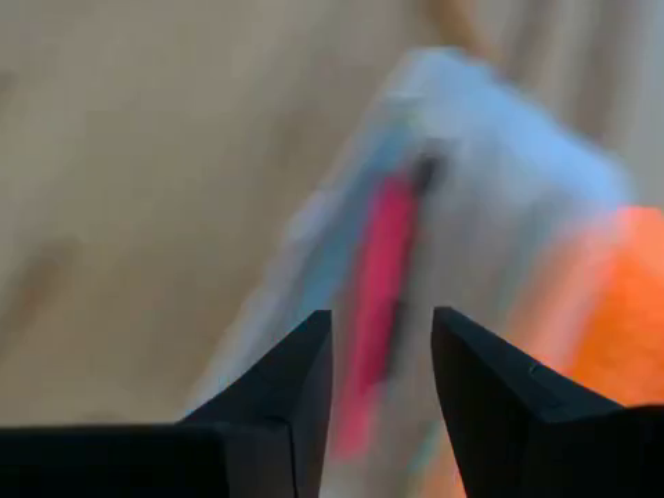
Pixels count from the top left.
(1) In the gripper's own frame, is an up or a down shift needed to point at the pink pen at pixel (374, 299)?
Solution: down
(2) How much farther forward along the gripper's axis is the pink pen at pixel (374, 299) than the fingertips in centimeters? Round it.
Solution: 11
